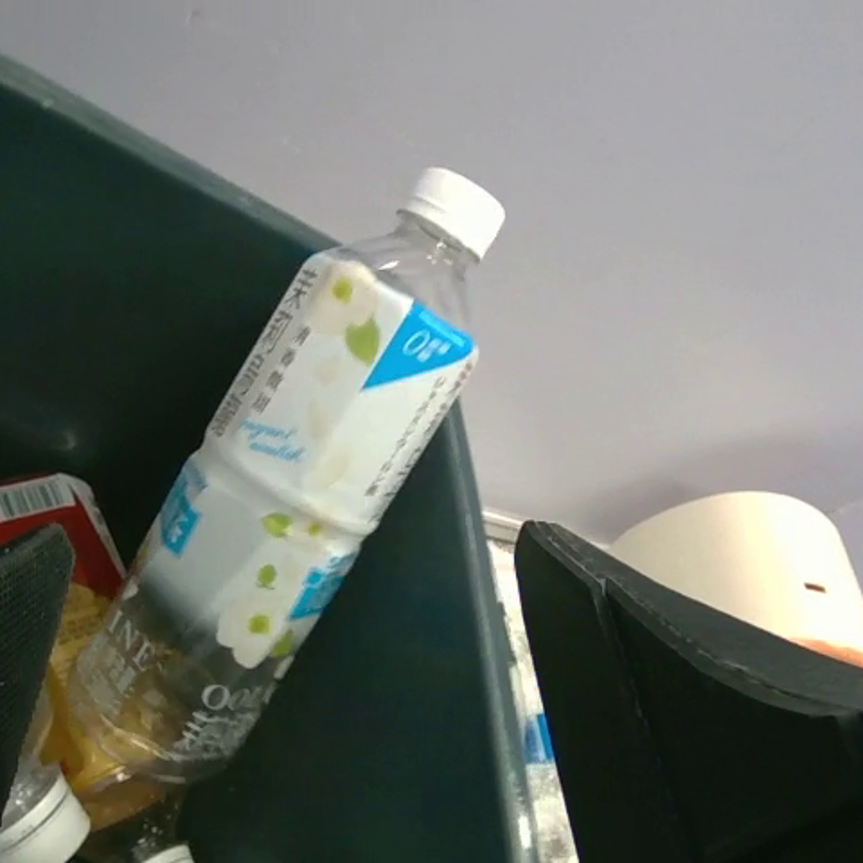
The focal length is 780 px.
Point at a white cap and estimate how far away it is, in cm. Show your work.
Location: (452, 202)
Endpoints: (416, 184), (496, 232)
Size in pixels = √((496 - 416)² + (232 - 184)²) = 93 px
Actual size ≈ 2.8 cm
Distance from the camera = focal length × actual size / size in pixels = 780 × 2.8 / 93 = 23.5 cm
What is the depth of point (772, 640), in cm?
8.8
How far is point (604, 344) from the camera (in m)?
0.613
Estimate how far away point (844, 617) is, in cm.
69.8
